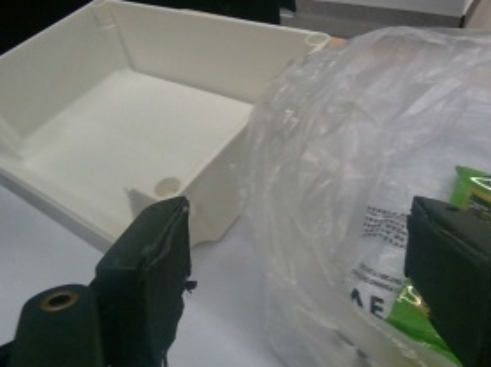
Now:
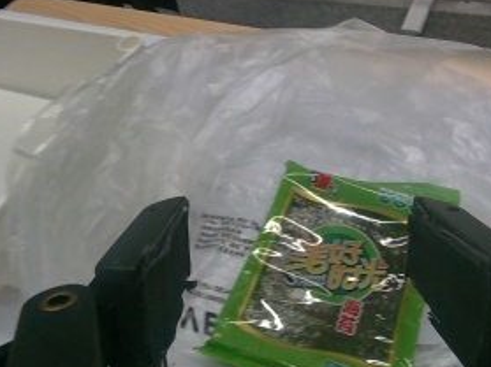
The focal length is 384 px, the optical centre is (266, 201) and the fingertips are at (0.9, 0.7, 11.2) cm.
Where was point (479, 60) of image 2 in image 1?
out of view
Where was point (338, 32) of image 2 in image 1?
out of view
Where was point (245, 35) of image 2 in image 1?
[458, 32]
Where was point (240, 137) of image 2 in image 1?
[403, 140]
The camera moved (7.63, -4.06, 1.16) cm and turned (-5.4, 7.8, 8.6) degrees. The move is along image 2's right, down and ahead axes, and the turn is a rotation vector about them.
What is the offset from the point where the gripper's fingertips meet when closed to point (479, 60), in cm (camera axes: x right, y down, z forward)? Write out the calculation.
In image 1: out of view, so can't triangulate
Depth ≈ 23.7 cm
Right of the camera ≈ 13.3 cm
Down from the camera ≈ -8.8 cm
From the fingertips = (right, down, depth) - fingertips = (13.3, -8.8, 23.7) - (0.9, 0.7, 11.2) = (12.4, -9.5, 12.5) cm
Between the fingers? no
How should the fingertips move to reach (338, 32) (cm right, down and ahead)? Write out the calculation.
In image 1: out of view, so can't triangulate
Depth ≈ 22.6 cm
Right of the camera = (x - centre x) * depth / focal length = (338 - 266) * 22.6 / 384 = 4.2 cm
Down from the camera = (y - centre y) * depth / focal length = (32 - 201) * 22.6 / 384 = -9.9 cm
From the fingertips = (right, down, depth) - fingertips = (4.2, -9.9, 22.6) - (0.9, 0.7, 11.2) = (3.3, -10.6, 11.4) cm
Between the fingers? no
